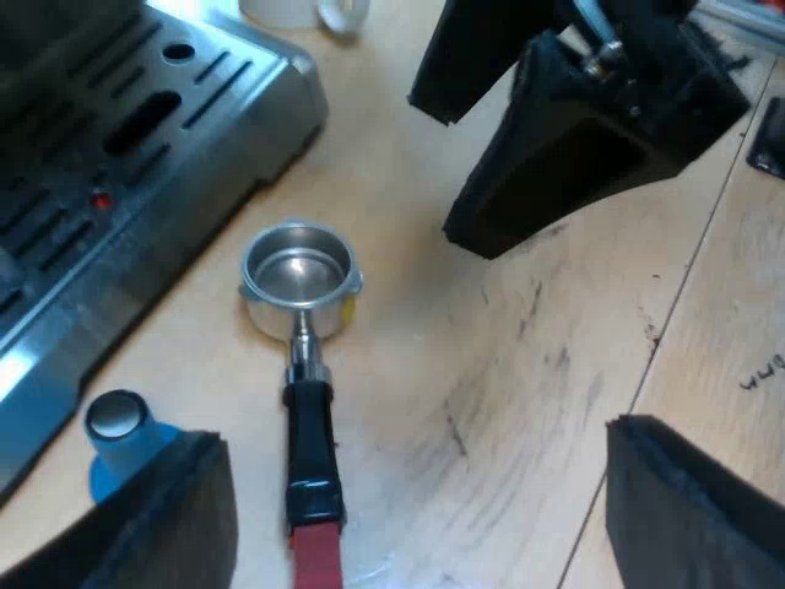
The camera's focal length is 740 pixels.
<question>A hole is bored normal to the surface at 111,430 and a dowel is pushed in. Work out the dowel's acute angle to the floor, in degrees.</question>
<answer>Approx. 88°</answer>
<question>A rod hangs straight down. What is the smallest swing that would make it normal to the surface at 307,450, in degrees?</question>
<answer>Approx. 7°</answer>
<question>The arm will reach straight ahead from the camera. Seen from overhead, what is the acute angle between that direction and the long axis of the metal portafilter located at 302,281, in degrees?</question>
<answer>Approx. 7°</answer>
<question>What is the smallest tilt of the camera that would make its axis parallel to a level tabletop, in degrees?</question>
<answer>Approx. 55°</answer>
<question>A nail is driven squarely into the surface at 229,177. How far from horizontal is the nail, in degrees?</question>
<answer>Approx. 7°</answer>
